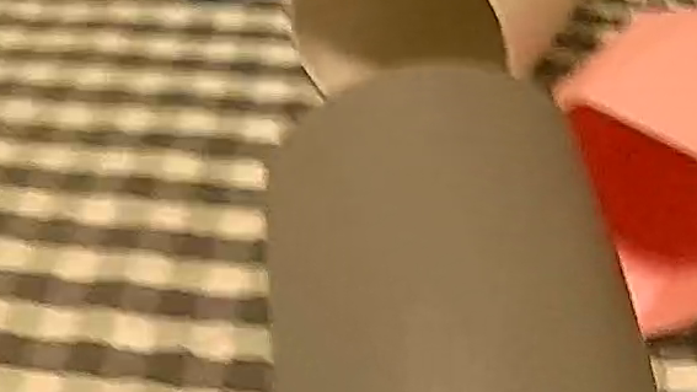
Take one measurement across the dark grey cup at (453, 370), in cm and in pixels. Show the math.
Real size ≈ 5.8 cm
Opposite edges: (276, 391), (646, 349)
Apparent size = √((646 - 276)² + (391 - 349)²) = 372 px
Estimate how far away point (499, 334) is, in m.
0.10
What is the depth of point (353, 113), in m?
0.13
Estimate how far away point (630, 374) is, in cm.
10.9
